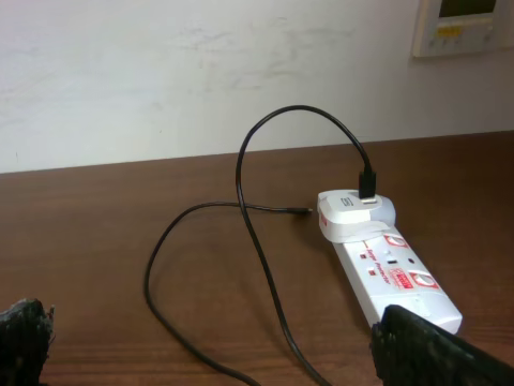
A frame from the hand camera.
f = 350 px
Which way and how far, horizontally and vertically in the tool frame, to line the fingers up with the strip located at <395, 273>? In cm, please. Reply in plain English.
To line the gripper up with the strip located at <395, 273> in its own frame, it should move 15.6 centimeters right and 11.8 centimeters down.
